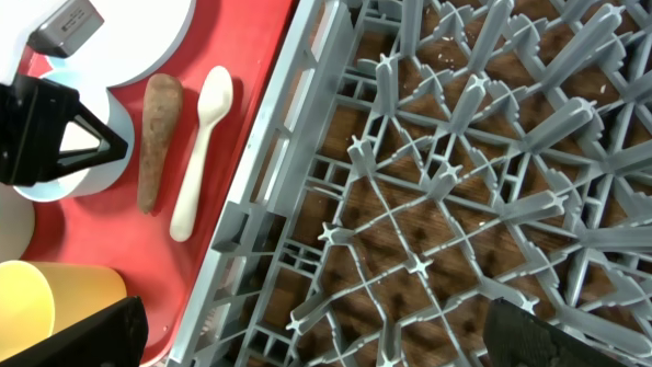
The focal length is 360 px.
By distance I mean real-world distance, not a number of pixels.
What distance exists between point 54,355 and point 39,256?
364 mm

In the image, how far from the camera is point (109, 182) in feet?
1.046

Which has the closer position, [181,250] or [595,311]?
[595,311]

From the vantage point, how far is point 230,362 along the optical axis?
0.280 meters

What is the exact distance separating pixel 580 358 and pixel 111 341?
9.5cm

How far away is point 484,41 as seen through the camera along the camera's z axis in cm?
23.7

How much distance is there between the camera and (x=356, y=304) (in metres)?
0.274

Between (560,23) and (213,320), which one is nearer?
(213,320)

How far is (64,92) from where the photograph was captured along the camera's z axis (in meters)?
0.215

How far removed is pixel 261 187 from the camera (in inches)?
9.27

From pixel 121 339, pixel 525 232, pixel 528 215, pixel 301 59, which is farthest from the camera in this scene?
pixel 525 232

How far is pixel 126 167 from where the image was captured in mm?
333

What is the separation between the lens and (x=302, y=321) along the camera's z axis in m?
0.194

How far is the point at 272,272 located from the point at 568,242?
0.213 m

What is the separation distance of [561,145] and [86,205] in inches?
16.30

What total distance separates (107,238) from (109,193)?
0.043 m

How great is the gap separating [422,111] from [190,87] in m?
0.214

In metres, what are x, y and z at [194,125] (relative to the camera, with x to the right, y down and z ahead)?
(-0.122, -0.054, 0.326)

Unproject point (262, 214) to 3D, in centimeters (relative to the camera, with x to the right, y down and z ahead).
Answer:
(-4.3, 2.1, 23.7)

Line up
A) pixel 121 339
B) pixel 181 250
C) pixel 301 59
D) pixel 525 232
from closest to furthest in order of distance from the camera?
pixel 121 339, pixel 301 59, pixel 525 232, pixel 181 250

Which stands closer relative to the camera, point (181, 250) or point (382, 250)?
point (382, 250)

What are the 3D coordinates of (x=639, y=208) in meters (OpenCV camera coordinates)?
(0.202, 0.016, 0.233)

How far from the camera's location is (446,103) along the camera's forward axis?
27.8 cm
